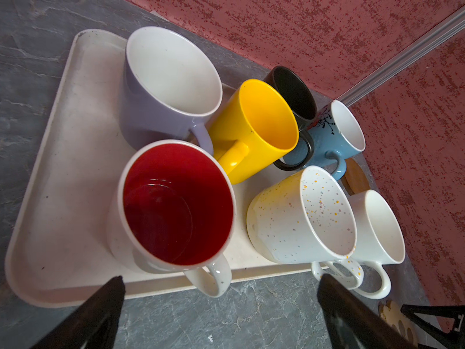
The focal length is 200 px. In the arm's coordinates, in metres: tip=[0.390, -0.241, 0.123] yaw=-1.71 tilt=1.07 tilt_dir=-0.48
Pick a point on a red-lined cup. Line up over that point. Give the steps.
Red-lined cup: pixel (177, 203)
Where the gripper would land: (158, 289)
Error right in the image ≈ 0.008 m
Error up in the image ≈ 0.074 m
Image right, in the arm's axes = (cos(yaw), sin(yaw)) = (cos(-1.71), sin(-1.71)) = (-0.139, -0.990)
Image up, in the arm's axes = (-sin(yaw), cos(yaw)) = (0.990, -0.139)
Move = error right × image right + error up × image up = 0.008 × (-0.139, -0.990) + 0.074 × (0.990, -0.139) = (0.072, -0.018) m
New position = tip + move = (0.390, -0.241) + (0.072, -0.018) = (0.462, -0.259) m
Distance to move = √(0.072² + (-0.018)²) = 0.074 m
Lined up to begin with (within 0.02 m)? 0.074 ≥ 0.02, so no
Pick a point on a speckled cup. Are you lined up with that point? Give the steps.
Speckled cup: pixel (301, 212)
Where the gripper would land: (158, 289)
Error right in the image ≈ 0.096 m
Error up in the image ≈ 0.056 m
Image right, in the arm's axes = (cos(yaw), sin(yaw)) = (cos(-1.71), sin(-1.71)) = (-0.139, -0.990)
Image up, in the arm's axes = (-sin(yaw), cos(yaw)) = (0.990, -0.139)
Move = error right × image right + error up × image up = 0.096 × (-0.139, -0.990) + 0.056 × (0.990, -0.139) = (0.042, -0.103) m
New position = tip + move = (0.390, -0.241) + (0.042, -0.103) = (0.432, -0.344) m
Distance to move = √(0.042² + (-0.103)²) = 0.111 m
Lined up (within 0.02 m)? 0.111 ≥ 0.02, so no
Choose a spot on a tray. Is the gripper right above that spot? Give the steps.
Tray: pixel (64, 212)
Where the gripper would land: (158, 289)
Error right in the image ≈ -0.082 m
Error up in the image ≈ 0.052 m
Image right, in the arm's axes = (cos(yaw), sin(yaw)) = (cos(-1.71), sin(-1.71)) = (-0.139, -0.990)
Image up, in the arm's axes = (-sin(yaw), cos(yaw)) = (0.990, -0.139)
Move = error right × image right + error up × image up = -0.082 × (-0.139, -0.990) + 0.052 × (0.990, -0.139) = (0.063, 0.074) m
New position = tip + move = (0.390, -0.241) + (0.063, 0.074) = (0.453, -0.167) m
Distance to move = √(0.063² + 0.074²) = 0.097 m
Lined up (within 0.02 m)? 0.097 ≥ 0.02, so no
